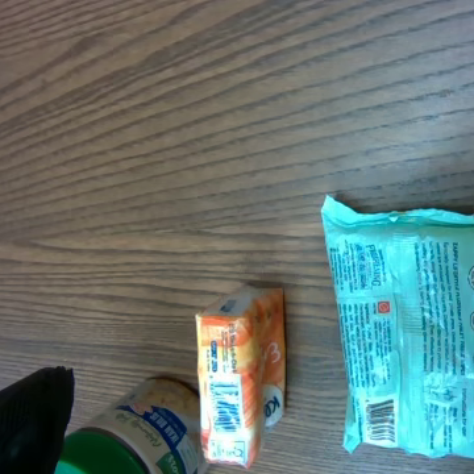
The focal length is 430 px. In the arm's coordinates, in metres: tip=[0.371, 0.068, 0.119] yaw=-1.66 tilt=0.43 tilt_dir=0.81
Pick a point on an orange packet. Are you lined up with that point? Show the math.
Orange packet: pixel (242, 321)
Spot straight below the gripper: (356, 279)
Error right in the image ≈ -0.046 m
Error up in the image ≈ -0.018 m
Image right, in the arm's axes = (cos(yaw), sin(yaw)) = (cos(-1.66), sin(-1.66)) = (-0.089, -0.996)
Image up, in the arm's axes = (-sin(yaw), cos(yaw)) = (0.996, -0.089)
Move = error right × image right + error up × image up = -0.046 × (-0.089, -0.996) + (-0.018) × (0.996, -0.089) = (-0.014, 0.047) m
Target = tip + move = (0.371, 0.068) + (-0.014, 0.047) = (0.357, 0.115) m
Length of the move = √((-0.014)² + 0.047²) = 0.049 m
Lined up (within 0.02 m)? 0.049 ≥ 0.02, so no
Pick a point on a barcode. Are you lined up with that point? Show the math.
Barcode: pixel (379, 410)
Spot straight below the gripper: (356, 279)
Error right in the image ≈ 0.013 m
Error up in the image ≈ -0.062 m
Image right, in the arm's axes = (cos(yaw), sin(yaw)) = (cos(-1.66), sin(-1.66)) = (-0.089, -0.996)
Image up, in the arm's axes = (-sin(yaw), cos(yaw)) = (0.996, -0.089)
Move = error right × image right + error up × image up = 0.013 × (-0.089, -0.996) + (-0.062) × (0.996, -0.089) = (-0.063, -0.007) m
Target = tip + move = (0.371, 0.068) + (-0.063, -0.007) = (0.308, 0.061) m
Length of the move = √((-0.063)² + (-0.007)²) = 0.063 m
Lined up (within 0.02 m)? 0.063 ≥ 0.02, so no
